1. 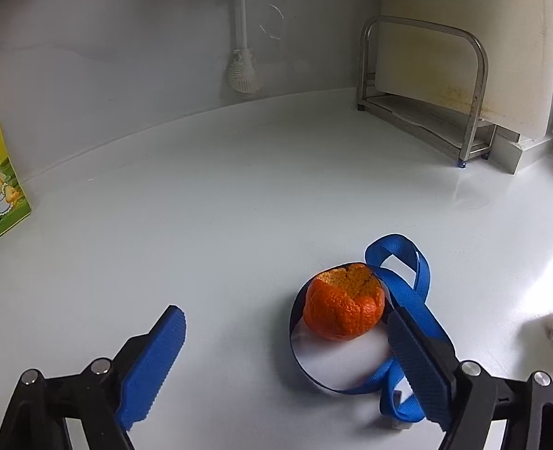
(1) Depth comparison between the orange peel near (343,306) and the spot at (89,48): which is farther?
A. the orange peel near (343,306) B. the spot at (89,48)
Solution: B. the spot at (89,48)
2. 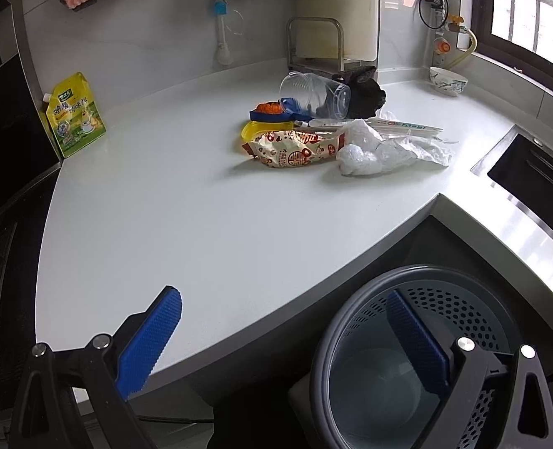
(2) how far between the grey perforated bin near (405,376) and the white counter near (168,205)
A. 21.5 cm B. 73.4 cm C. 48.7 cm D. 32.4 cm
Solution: C. 48.7 cm
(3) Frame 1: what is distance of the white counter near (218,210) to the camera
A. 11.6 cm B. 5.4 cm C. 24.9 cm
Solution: C. 24.9 cm
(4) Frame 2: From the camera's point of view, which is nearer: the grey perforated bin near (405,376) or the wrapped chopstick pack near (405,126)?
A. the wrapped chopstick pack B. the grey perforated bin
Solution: A. the wrapped chopstick pack
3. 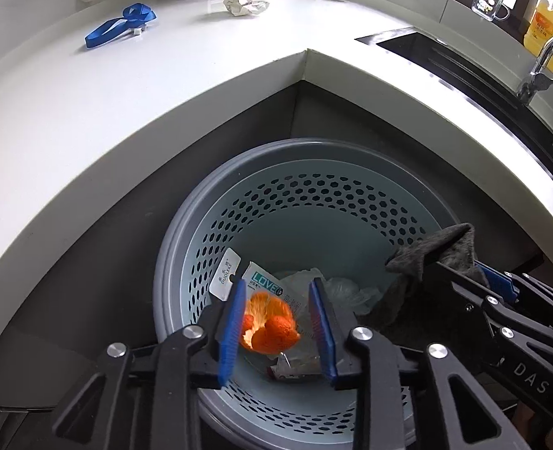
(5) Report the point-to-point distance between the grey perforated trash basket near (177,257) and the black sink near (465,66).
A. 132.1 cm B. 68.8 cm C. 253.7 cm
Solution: B. 68.8 cm
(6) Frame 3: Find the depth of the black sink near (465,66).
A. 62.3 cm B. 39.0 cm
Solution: B. 39.0 cm
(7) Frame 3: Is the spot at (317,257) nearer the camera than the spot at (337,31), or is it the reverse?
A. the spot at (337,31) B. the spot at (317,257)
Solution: A. the spot at (337,31)
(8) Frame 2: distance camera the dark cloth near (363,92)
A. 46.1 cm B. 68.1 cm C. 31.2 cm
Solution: C. 31.2 cm
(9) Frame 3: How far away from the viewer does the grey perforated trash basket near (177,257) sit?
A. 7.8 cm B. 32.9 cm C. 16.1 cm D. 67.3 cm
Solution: C. 16.1 cm
